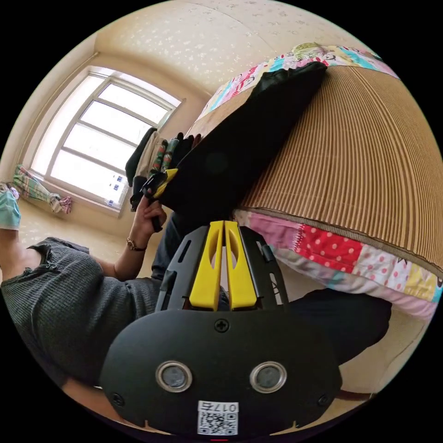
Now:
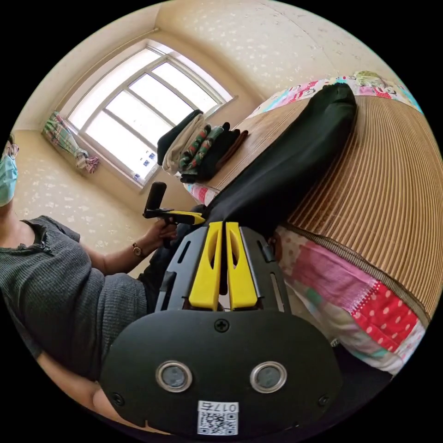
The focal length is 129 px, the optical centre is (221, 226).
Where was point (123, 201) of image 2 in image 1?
[105, 230]
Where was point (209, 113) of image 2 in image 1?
[162, 122]
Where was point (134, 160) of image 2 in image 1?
[104, 188]
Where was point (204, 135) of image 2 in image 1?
[163, 150]
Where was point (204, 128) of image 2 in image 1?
[162, 143]
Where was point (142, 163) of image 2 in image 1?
[112, 188]
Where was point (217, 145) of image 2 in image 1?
[176, 156]
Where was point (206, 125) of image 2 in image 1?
[163, 140]
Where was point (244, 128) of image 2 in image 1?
[197, 131]
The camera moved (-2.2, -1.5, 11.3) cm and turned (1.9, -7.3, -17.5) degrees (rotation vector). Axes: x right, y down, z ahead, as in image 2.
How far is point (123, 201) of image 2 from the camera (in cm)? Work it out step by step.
Same point in image 1: (105, 230)
Lens distortion: too large to triangulate
Estimated depth ≈ 155.0 cm
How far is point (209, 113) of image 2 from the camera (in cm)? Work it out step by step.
Same point in image 1: (162, 122)
Lens distortion: too large to triangulate
Estimated depth ≈ 152.1 cm
